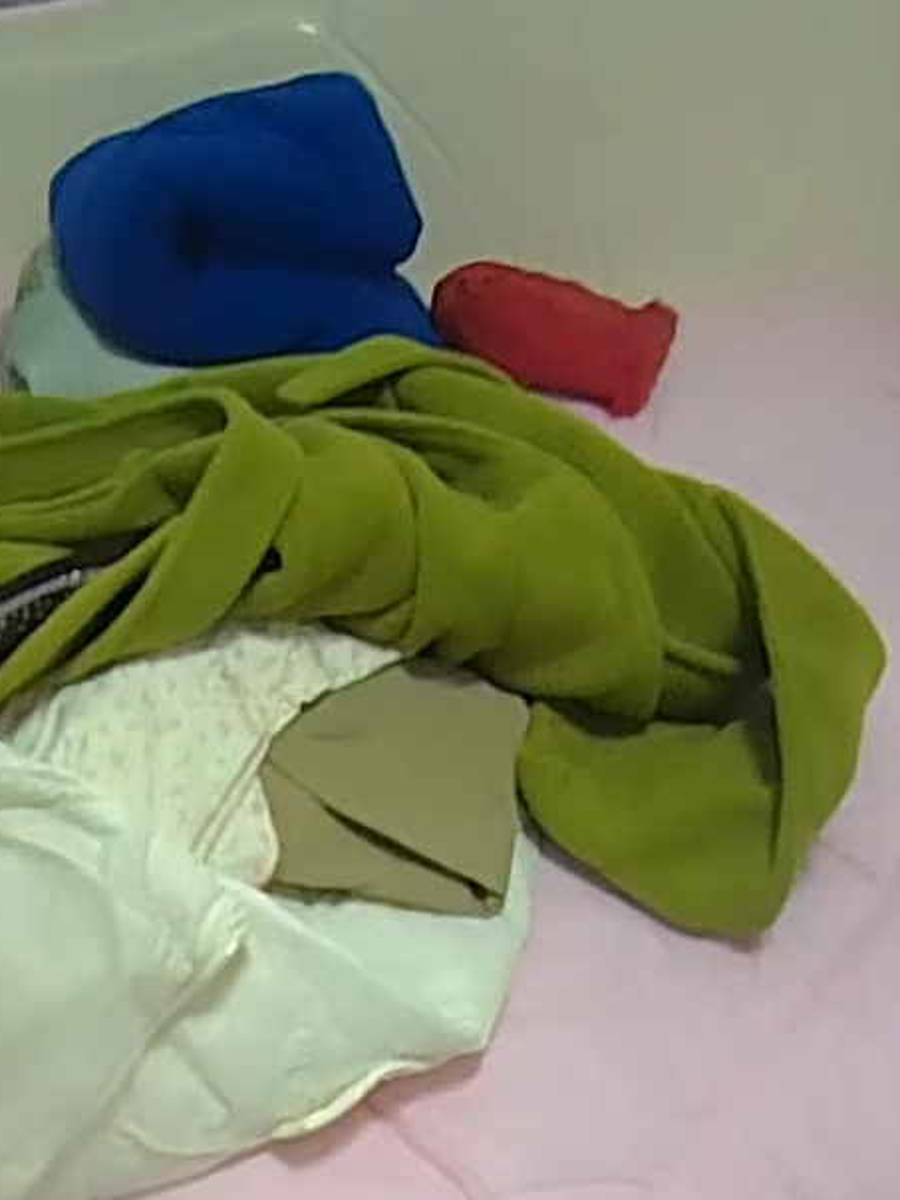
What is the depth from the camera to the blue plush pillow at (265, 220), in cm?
126.2
